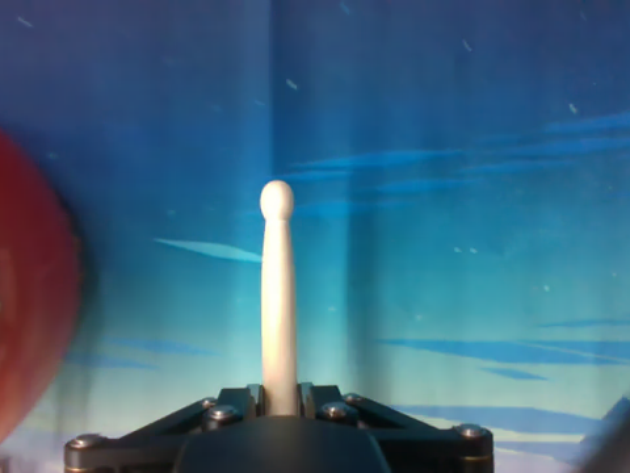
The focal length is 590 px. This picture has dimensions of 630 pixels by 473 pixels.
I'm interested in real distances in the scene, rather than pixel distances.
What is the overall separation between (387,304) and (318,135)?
0.10m

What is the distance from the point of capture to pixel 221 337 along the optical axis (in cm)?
31.4

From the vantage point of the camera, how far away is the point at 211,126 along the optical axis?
12.22 inches

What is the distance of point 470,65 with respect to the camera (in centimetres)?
31.5

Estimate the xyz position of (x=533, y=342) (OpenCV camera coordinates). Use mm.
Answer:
(115, 56, 321)

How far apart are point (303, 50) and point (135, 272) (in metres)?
0.15

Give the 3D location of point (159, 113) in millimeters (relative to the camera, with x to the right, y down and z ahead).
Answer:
(-82, -65, 309)

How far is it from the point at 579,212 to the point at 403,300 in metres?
0.10

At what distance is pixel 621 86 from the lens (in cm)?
31.8

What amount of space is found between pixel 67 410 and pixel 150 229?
4.17 inches

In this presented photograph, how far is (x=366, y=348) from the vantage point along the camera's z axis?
31.8 cm

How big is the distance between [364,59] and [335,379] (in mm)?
169

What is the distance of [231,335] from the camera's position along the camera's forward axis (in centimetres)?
31.4

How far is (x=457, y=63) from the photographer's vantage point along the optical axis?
315 millimetres

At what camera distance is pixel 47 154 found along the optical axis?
1.010 ft

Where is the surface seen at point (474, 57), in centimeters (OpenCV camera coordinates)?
(8.3, -9.4, 31.5)

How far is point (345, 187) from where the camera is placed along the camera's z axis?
0.31 metres

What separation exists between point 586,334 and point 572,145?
100mm
